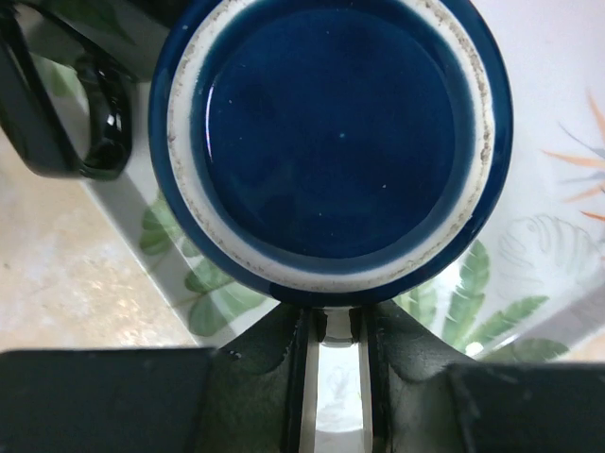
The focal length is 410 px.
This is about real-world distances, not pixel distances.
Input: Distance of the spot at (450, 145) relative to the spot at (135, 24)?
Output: Around 4 in
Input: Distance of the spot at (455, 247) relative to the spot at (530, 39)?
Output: Around 6 in
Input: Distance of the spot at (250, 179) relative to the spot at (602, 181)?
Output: Around 7 in
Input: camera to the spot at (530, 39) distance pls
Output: Around 7 in
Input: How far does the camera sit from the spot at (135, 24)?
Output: Around 5 in
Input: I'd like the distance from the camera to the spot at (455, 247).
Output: Around 4 in
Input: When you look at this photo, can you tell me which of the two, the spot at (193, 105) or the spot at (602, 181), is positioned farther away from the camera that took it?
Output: The spot at (602, 181)
